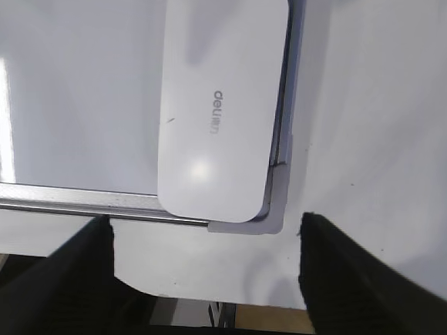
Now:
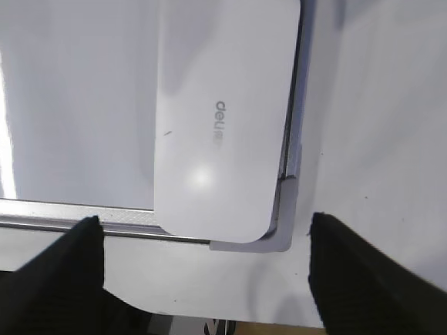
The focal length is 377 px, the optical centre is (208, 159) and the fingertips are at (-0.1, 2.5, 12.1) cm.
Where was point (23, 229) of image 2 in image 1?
[36, 212]
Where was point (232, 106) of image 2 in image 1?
[228, 95]
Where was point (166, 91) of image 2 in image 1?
[170, 81]
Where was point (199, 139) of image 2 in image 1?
[198, 126]
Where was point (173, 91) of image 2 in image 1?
[176, 81]
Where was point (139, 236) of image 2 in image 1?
[143, 219]
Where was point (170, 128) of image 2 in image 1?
[173, 115]
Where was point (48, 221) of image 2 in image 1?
[60, 204]
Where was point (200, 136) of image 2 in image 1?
[200, 123]
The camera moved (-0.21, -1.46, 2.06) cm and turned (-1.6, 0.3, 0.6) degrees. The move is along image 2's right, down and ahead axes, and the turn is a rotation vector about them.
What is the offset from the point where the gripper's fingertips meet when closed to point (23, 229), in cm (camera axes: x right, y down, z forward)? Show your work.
Match in image 1: (36, 212)
Lens distortion: small
With the camera's turn undone = (36, 212) rotated by (1.6, -0.3, -0.6) degrees = (35, 203)
Disparity in y = 203 - 229 = -26 px
Pixels from centre = 203 - 159 = 44 px
Depth = (focal length * move down - pixels from centre * move ahead) / disparity = (377 * (-1.46) - 44 * 2.06) / (-26) = (-550.42 - 90.64) / (-26) = -641.06 / (-26) = 24.7 cm
Right of the camera = (x - centre x) * depth / focal length = (23 - 208) * 24.7 / 377 = -12.1 cm
Down from the camera = (y - centre y) * depth / focal length = (229 - 159) * 24.7 / 377 = 4.6 cm
Offset = (right, down, depth) - fingertips = (-12.1, 4.6, 24.7) - (-0.1, 2.5, 12.1) = (-12.0, 2.1, 12.6) cm
If I closed now, would that point be between the fingertips? no
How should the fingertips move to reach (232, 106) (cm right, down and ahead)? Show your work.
Match in image 1: (228, 95)
Lens distortion: small
With the camera's turn undone = (228, 95) rotated by (1.6, -0.3, -0.6) degrees = (225, 84)
Disparity in y = 84 - 106 = -22 px
Pixels from centre = 84 - 159 = -75 px
Depth = (focal length * move down - pixels from centre * move ahead) / disparity = (377 * (-1.46) - (-75) * 2.06) / (-22) = (-550.42 - (-154.5)) / (-22) = -395.92 / (-22) = 18.0 cm
Right of the camera = (x - centre x) * depth / focal length = (232 - 208) * 18.0 / 377 = 1.1 cm
Down from the camera = (y - centre y) * depth / focal length = (106 - 159) * 18.0 / 377 = -2.5 cm
Offset = (right, down, depth) - fingertips = (1.1, -2.5, 18.0) - (-0.1, 2.5, 12.1) = (1.2, -5.0, 5.9) cm
If I closed now, would that point be between the fingertips? no
